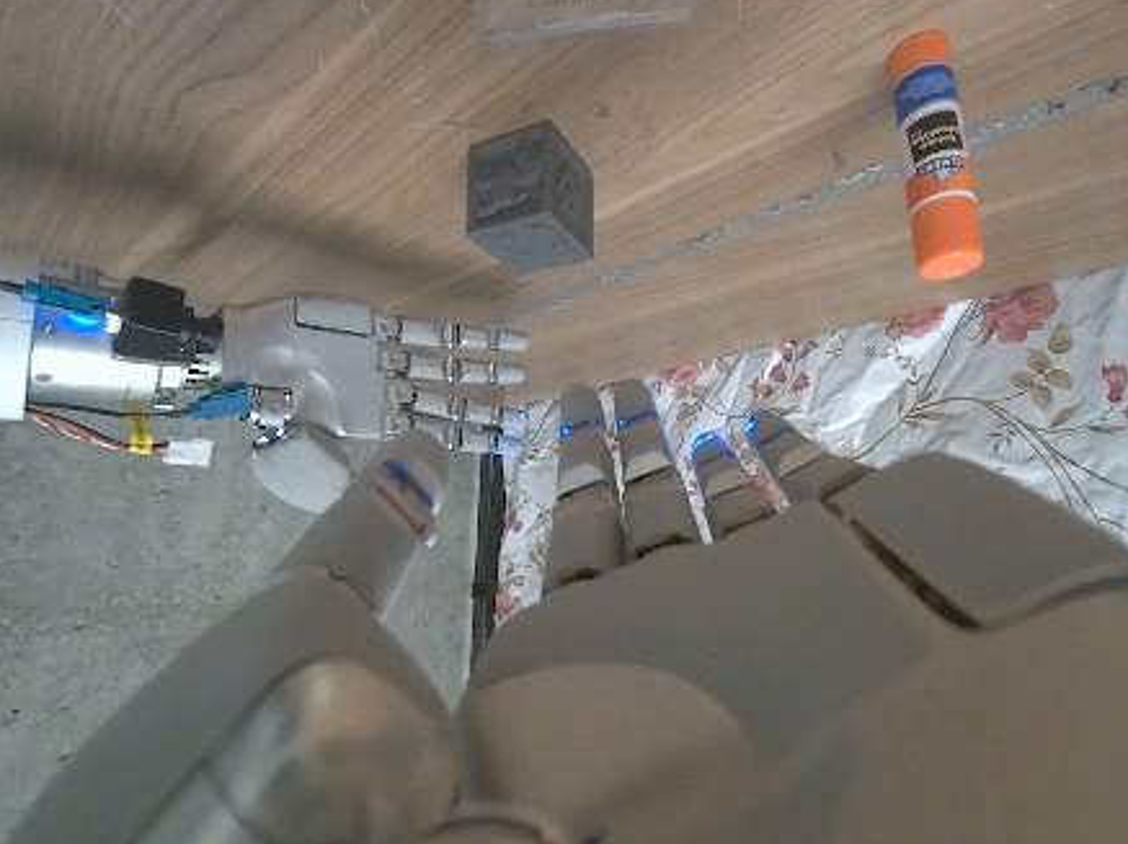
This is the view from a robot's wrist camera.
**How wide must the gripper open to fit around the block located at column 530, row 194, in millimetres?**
72 mm

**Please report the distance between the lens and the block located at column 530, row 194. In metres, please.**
0.315 m

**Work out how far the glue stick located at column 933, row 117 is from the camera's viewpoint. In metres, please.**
0.259 m

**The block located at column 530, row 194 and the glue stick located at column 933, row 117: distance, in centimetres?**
20.0 cm

